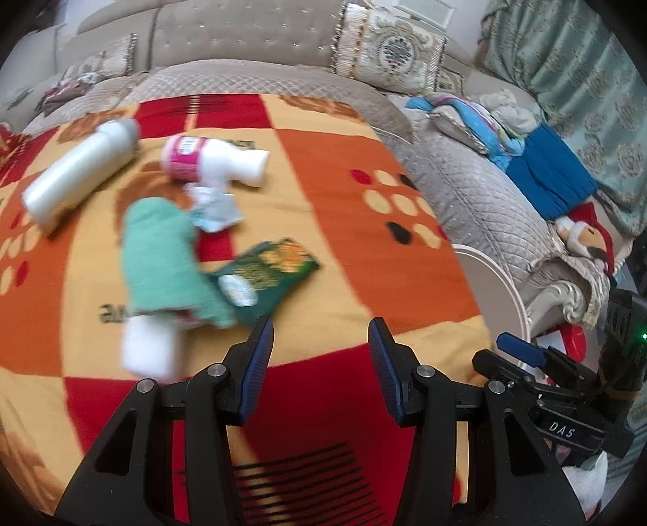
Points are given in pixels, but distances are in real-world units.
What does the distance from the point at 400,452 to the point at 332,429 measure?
57 mm

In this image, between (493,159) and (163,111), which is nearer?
(163,111)

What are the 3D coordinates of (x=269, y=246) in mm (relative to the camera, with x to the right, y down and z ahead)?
(-38, -13, 181)

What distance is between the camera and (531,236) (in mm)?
597

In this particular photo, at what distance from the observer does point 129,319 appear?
0.120m

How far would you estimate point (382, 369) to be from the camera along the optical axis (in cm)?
9.1

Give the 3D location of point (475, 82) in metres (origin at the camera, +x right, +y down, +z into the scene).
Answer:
(1.191, -1.391, 1.239)

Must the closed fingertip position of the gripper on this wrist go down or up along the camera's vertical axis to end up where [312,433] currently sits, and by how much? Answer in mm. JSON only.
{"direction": "down", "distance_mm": 76}

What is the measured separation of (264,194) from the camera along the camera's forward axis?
0.246m

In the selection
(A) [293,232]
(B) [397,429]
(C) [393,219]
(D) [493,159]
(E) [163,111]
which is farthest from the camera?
(D) [493,159]

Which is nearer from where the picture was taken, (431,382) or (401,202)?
(431,382)

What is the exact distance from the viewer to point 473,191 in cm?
76.5

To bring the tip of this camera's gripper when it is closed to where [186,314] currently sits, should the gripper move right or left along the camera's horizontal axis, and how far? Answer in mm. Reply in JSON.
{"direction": "left", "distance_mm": 70}

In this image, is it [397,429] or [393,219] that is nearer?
[397,429]

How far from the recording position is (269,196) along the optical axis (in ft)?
0.810

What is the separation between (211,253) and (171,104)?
0.391m

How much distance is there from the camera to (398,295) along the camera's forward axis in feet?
0.701

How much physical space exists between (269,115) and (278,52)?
1.143 m

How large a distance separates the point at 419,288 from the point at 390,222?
0.084 meters

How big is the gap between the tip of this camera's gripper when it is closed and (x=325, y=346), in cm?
5.0

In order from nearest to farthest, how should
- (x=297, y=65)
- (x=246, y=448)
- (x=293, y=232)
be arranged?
(x=246, y=448) < (x=293, y=232) < (x=297, y=65)

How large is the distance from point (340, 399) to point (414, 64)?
1.651 m

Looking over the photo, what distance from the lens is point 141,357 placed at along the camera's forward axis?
111 mm

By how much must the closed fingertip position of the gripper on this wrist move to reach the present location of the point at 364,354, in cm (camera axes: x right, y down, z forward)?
(3.3, 3.3, 4.6)

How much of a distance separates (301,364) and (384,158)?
32.4cm

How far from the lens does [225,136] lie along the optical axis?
0.301 meters

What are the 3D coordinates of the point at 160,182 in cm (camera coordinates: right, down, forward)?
(-17.9, -9.2, 22.7)
